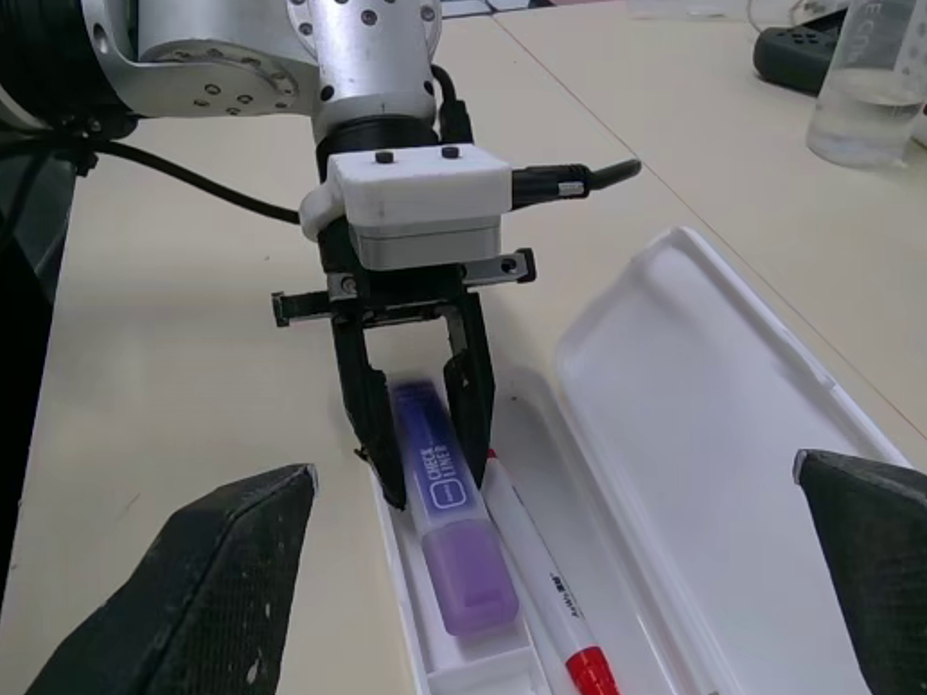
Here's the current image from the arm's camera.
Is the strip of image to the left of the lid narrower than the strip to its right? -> no
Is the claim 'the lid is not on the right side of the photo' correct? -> no
